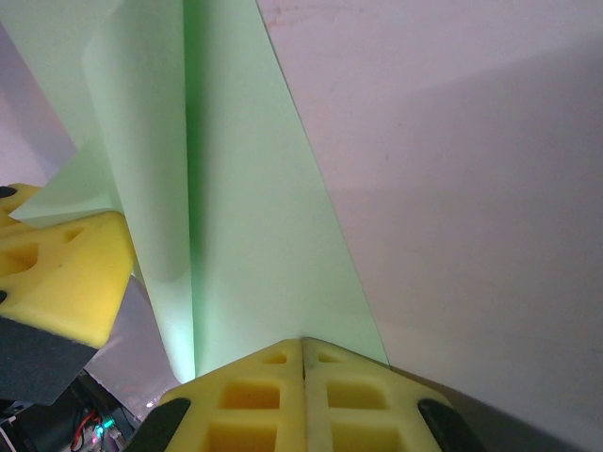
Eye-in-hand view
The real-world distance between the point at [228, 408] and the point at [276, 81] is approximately six centimetres.
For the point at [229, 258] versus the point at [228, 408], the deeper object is the point at [229, 258].
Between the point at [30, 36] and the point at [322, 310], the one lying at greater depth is the point at [30, 36].
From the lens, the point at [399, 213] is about six centimetres away.
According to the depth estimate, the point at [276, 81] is six centimetres from the camera.
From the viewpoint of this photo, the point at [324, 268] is eight centimetres away.
